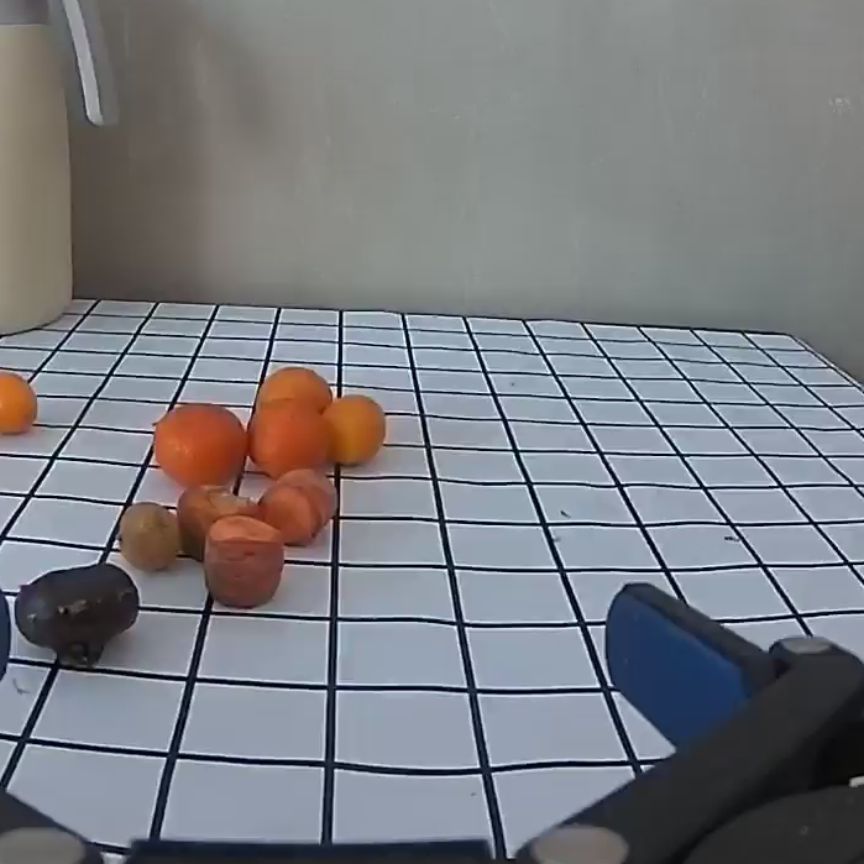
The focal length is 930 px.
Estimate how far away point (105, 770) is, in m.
0.25
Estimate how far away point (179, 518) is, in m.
0.37
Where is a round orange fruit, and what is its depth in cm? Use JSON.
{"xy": [199, 438], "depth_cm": 41.9}
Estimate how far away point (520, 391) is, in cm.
56.6
